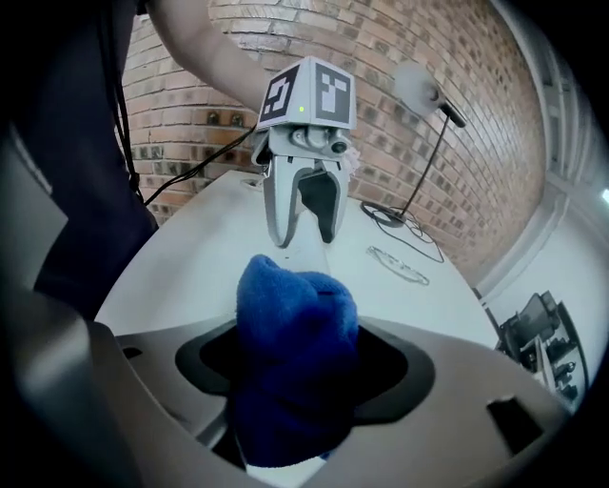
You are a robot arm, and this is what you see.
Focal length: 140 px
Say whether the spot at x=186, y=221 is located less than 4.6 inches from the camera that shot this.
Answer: no
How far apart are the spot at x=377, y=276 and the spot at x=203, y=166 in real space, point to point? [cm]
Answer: About 58.8 centimeters, straight-line.
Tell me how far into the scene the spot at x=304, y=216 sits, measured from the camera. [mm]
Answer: Roughly 161 millimeters from the viewpoint.
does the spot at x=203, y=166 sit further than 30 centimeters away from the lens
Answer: yes
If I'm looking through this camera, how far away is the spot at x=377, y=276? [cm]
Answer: It's roughly 21.9 centimeters from the lens.
